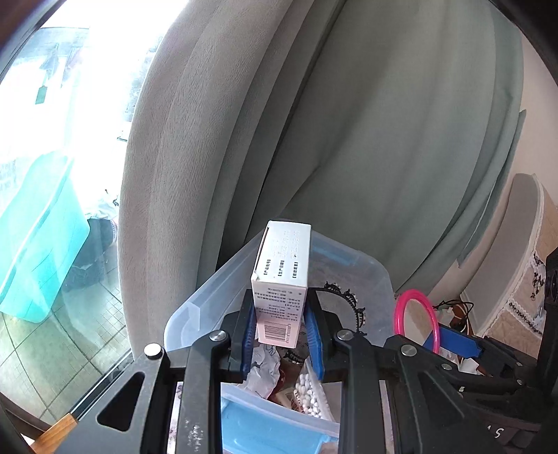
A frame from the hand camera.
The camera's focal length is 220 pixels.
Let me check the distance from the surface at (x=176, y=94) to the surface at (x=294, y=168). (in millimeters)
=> 358 millimeters.
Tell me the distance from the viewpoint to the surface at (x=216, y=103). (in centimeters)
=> 15.0 centimeters.
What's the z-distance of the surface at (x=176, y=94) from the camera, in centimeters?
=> 13.7 centimeters.
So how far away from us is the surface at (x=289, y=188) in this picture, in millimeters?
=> 495 millimeters.
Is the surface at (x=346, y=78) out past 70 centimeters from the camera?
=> No.
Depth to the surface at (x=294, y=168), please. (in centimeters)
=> 47.1 centimeters.
